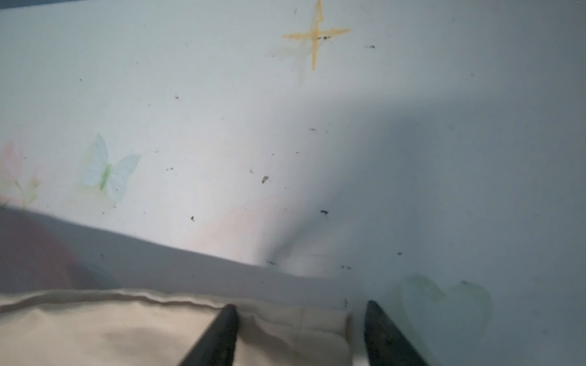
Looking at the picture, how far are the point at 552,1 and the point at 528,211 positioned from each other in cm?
8.2

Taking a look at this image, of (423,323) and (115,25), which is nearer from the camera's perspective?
(423,323)

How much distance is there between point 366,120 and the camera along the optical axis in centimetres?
10.4

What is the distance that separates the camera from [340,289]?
0.324 feet

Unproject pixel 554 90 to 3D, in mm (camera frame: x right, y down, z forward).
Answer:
(105, -35, 87)

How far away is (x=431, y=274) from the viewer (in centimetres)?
9.0

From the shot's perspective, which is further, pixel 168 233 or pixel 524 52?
pixel 168 233

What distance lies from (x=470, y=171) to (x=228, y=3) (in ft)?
0.502

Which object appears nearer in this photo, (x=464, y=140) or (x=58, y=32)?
(x=464, y=140)

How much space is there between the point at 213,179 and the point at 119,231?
67 mm

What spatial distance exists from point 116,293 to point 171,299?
3.7 cm

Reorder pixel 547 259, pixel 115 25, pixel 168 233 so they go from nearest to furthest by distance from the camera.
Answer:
1. pixel 547 259
2. pixel 168 233
3. pixel 115 25

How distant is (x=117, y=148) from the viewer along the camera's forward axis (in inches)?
5.58

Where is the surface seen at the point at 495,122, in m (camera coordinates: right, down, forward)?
(0.084, -0.024, 0.091)

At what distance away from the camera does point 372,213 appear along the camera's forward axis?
9.9 centimetres

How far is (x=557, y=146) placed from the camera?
0.085 meters

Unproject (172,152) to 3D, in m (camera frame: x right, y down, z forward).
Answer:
(-0.070, -0.016, 0.131)

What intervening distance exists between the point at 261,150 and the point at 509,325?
0.408 ft

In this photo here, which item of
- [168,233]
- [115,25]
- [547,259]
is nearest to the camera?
[547,259]

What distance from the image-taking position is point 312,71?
0.114 m

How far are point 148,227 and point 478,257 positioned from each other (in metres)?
0.164

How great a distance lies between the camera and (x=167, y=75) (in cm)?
13.9

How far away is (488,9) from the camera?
9.6 cm
